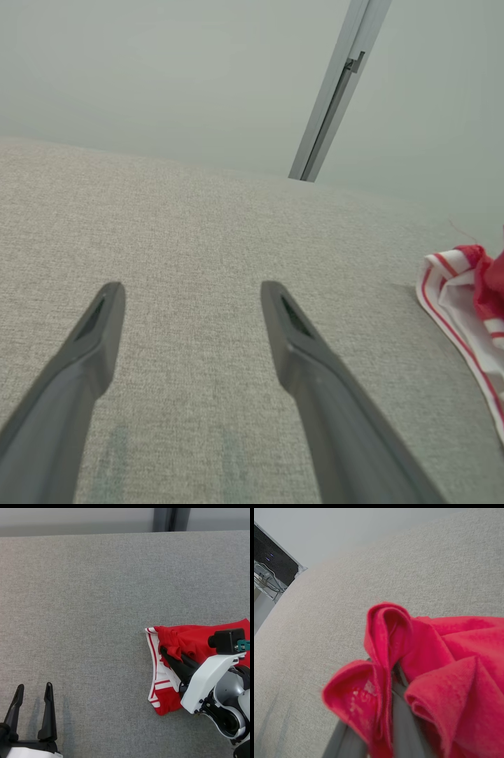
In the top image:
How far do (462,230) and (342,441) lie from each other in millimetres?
425

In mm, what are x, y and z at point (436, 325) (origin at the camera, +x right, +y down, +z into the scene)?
(127, 51, 263)

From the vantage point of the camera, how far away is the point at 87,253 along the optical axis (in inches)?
8.89

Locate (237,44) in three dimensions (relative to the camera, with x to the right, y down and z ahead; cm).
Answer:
(-2.1, -30.6, 50.6)

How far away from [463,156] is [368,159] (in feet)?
0.616

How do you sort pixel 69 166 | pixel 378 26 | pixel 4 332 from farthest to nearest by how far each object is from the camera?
pixel 378 26 > pixel 69 166 > pixel 4 332

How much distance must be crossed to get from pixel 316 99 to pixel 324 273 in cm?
41.1

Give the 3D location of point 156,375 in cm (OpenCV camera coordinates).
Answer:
(-4.8, 6.2, 17.1)

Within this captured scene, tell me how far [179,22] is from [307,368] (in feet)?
1.770

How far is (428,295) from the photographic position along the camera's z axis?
276 mm

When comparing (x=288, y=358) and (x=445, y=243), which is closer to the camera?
(x=288, y=358)

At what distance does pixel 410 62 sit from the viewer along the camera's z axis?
0.568m

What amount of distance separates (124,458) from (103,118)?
1.817 ft

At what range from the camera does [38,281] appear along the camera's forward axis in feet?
0.640

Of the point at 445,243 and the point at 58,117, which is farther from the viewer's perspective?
the point at 58,117

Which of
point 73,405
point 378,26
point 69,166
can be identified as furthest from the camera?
point 378,26

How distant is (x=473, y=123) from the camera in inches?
26.14

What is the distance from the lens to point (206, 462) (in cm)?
15.0

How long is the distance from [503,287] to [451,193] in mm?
603

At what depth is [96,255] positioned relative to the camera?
0.227 metres

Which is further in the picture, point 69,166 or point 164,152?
point 164,152

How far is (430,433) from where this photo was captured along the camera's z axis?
0.195 meters

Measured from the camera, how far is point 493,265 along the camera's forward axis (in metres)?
0.244
